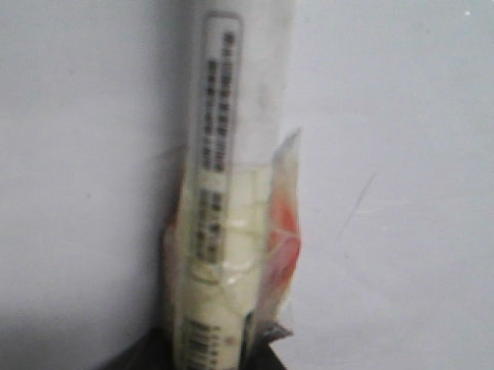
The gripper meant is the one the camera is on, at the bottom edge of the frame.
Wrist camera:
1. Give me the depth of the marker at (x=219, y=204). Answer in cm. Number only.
8.3
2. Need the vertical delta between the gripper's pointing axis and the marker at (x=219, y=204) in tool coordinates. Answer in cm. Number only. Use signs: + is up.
+4.6
